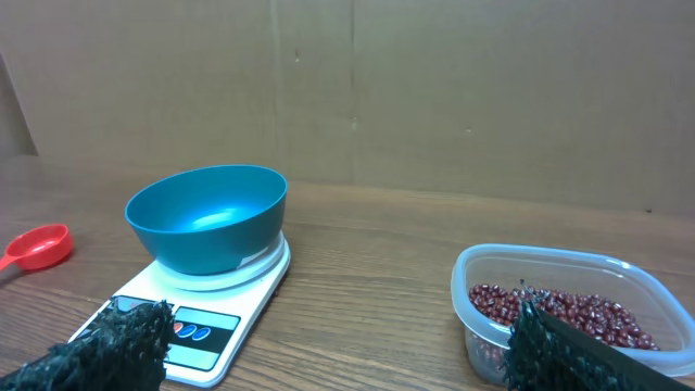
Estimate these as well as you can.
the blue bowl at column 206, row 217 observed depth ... 45 cm
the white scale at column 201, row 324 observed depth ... 32 cm
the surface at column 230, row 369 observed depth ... 30 cm
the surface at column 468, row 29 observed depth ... 51 cm
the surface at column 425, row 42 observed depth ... 54 cm
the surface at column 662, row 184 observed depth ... 52 cm
